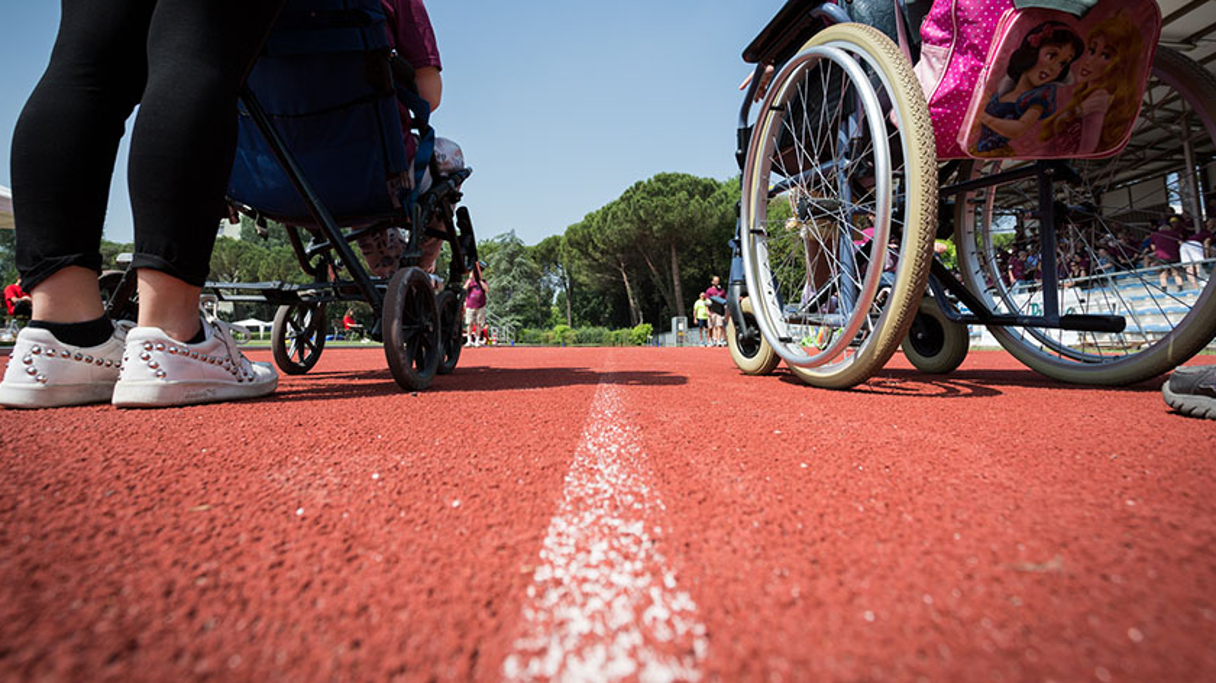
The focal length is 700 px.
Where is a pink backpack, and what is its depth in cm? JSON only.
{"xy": [993, 38], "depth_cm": 92.3}
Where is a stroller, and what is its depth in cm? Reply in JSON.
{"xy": [342, 164], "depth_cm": 116.9}
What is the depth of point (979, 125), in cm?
97.3
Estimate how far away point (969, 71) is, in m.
0.960
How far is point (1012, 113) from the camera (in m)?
0.970
